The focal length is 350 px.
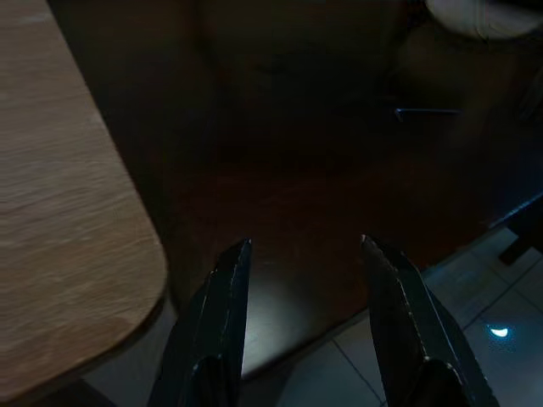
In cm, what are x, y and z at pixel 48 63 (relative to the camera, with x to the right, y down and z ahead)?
(-14.2, -8.5, 20.6)

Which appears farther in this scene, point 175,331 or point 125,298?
point 125,298

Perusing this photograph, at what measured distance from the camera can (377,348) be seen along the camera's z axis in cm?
8.8

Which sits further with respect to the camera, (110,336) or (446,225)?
(446,225)

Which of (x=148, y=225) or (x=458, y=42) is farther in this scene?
(x=458, y=42)

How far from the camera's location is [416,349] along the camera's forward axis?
68mm

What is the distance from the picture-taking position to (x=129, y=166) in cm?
17.5

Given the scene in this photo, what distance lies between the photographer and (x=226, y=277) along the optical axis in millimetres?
85

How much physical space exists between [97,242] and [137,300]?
0.030m

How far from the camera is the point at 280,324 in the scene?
131 mm

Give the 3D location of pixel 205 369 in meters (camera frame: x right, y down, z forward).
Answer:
(-0.014, 0.033, 0.065)

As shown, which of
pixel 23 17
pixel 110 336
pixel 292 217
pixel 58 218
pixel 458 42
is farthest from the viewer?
pixel 458 42

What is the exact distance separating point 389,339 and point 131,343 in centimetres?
7.7

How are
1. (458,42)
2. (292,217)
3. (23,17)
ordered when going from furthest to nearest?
(458,42) → (23,17) → (292,217)

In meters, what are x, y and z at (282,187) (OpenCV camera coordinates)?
(0.003, -0.007, 0.182)

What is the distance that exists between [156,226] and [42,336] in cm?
6.2

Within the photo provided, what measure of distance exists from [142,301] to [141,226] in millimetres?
32

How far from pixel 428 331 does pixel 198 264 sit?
0.098 meters

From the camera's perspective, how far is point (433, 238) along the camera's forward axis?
17.2 cm

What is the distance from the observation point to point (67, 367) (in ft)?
0.308

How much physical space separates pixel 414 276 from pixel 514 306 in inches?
42.57

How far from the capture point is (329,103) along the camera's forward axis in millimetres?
250

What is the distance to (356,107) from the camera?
25.1 cm
